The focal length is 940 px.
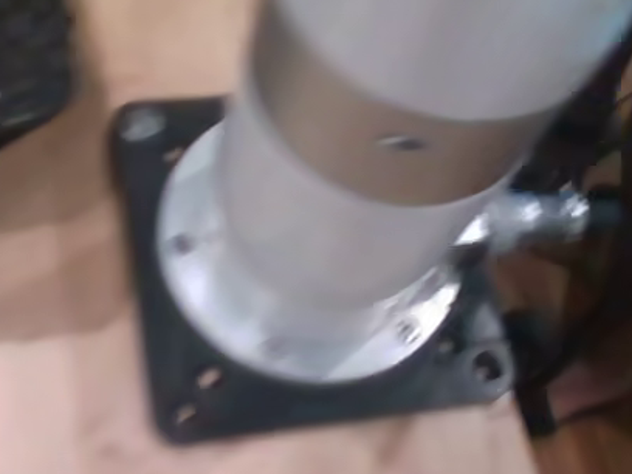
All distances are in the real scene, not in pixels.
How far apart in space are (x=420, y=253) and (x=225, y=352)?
0.088 meters

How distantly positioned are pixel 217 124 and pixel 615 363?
0.998 metres

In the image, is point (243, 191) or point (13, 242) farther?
point (13, 242)

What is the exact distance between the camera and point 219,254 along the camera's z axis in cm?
35.4

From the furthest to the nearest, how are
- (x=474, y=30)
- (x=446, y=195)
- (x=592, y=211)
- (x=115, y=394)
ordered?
(x=592, y=211), (x=115, y=394), (x=446, y=195), (x=474, y=30)

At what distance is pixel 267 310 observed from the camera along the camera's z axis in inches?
13.65

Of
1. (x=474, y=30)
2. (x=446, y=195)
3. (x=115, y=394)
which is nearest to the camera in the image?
(x=474, y=30)

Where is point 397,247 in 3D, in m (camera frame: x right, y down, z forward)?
(0.025, 0.003, 0.296)

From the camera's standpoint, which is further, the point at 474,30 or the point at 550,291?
the point at 550,291

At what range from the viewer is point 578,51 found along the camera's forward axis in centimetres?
22.6

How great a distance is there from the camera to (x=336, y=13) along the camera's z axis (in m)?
0.221

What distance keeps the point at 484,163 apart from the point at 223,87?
0.185 meters

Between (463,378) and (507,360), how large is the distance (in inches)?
0.86

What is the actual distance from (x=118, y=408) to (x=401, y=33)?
190mm

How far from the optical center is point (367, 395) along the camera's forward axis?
36.3 centimetres

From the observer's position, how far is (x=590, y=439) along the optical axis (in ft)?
3.984

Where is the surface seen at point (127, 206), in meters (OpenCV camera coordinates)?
(-0.075, -0.012, 0.374)

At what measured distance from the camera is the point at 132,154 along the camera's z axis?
0.385 m

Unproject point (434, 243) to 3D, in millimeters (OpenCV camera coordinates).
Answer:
(38, 2, 306)

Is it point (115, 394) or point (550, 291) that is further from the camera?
point (550, 291)

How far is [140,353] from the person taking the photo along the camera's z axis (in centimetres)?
35.3

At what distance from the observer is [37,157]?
38.2 cm

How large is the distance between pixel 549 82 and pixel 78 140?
8.66 inches
